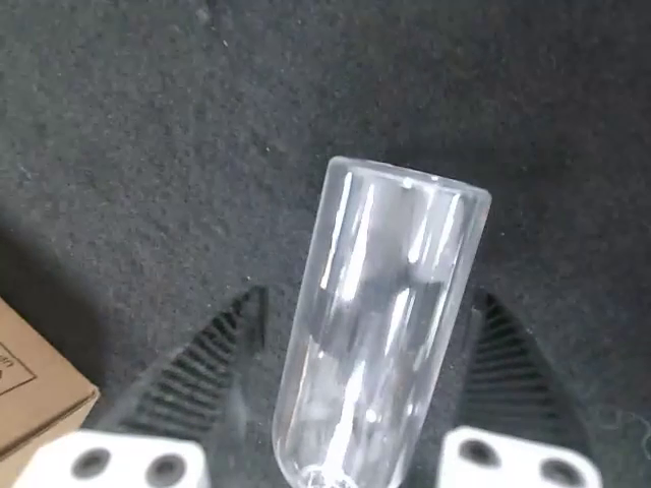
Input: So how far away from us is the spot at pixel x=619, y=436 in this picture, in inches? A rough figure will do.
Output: That's 5 in.
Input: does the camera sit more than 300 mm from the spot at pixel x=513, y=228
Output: no
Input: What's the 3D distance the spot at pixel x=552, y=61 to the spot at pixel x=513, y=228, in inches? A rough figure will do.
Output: My estimate is 2 in.
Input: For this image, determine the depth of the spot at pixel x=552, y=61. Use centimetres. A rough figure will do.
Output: 12 cm from the camera.
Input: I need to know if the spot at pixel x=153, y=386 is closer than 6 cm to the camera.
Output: no
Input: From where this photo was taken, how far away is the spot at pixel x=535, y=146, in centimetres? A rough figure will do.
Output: The camera is 13 cm from the spot at pixel x=535, y=146.
